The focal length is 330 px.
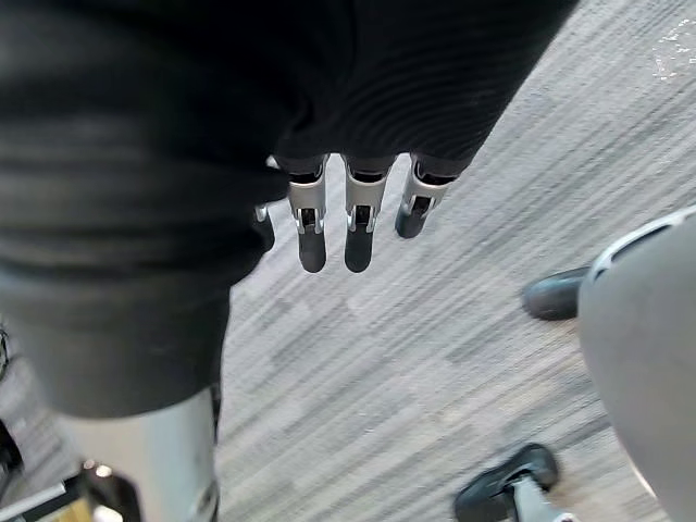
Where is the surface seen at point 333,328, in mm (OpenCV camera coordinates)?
(-10, 103, 607)

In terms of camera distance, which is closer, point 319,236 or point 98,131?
point 98,131

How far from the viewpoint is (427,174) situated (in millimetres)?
121

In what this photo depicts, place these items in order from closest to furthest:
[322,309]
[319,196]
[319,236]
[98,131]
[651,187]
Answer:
[98,131]
[319,196]
[319,236]
[651,187]
[322,309]

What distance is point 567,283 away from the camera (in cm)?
45.5

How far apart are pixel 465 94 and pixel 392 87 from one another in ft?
0.057

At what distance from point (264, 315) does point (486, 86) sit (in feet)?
2.089

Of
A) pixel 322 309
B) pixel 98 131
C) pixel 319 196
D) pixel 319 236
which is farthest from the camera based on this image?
pixel 322 309

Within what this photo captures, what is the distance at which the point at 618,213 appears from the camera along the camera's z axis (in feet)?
1.448

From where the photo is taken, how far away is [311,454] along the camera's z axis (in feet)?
2.060

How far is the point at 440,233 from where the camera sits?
20.90 inches

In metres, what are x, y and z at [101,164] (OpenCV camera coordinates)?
(-0.028, -0.013, 0.039)

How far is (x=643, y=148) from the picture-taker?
43.0cm

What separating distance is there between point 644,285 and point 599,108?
1.311 feet

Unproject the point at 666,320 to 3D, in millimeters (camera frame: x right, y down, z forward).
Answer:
(170, 24, 167)

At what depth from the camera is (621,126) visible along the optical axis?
43.8 cm

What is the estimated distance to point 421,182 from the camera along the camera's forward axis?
0.129 meters

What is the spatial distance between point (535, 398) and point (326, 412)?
1.144 ft

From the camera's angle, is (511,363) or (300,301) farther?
(300,301)

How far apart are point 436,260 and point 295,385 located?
0.358 meters

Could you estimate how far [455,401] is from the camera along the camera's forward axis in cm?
52.9

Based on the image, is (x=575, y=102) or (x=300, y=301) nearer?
(x=575, y=102)
